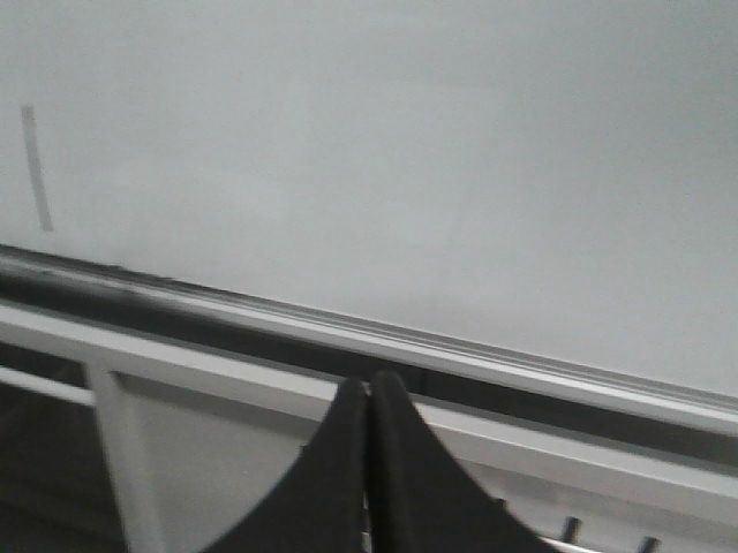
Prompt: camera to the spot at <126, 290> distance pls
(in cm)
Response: 32.0

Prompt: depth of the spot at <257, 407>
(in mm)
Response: 345

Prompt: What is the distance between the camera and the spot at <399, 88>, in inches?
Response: 8.8

